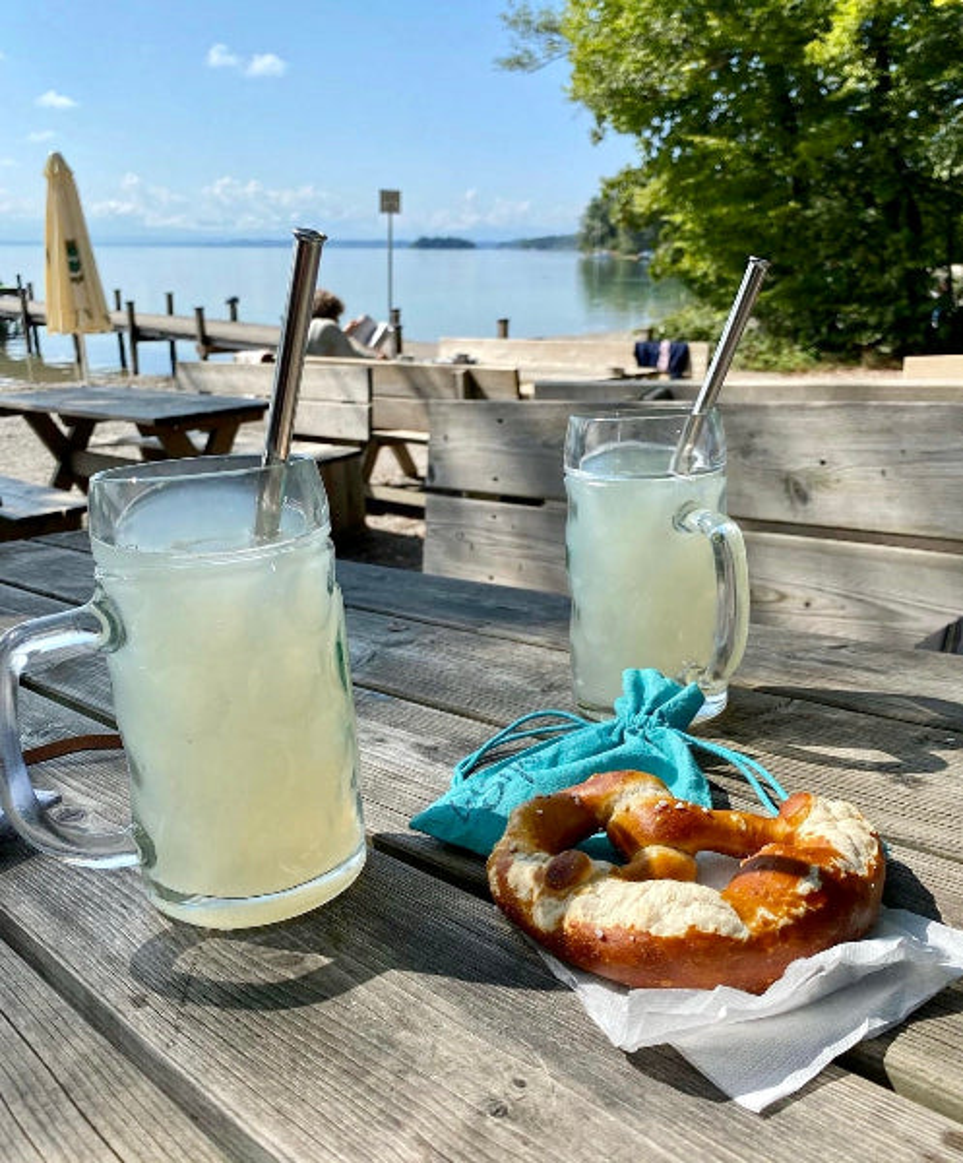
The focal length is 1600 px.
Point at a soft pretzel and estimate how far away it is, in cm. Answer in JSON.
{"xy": [663, 892], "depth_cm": 53.0}
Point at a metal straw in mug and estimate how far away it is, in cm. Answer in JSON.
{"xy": [289, 378], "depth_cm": 55.8}
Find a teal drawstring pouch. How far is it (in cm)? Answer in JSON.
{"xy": [586, 756], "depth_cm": 68.7}
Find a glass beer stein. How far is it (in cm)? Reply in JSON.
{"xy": [652, 557], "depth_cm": 73.7}
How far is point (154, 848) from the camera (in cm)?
58.0
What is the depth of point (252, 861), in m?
0.573
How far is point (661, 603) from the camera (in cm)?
74.5
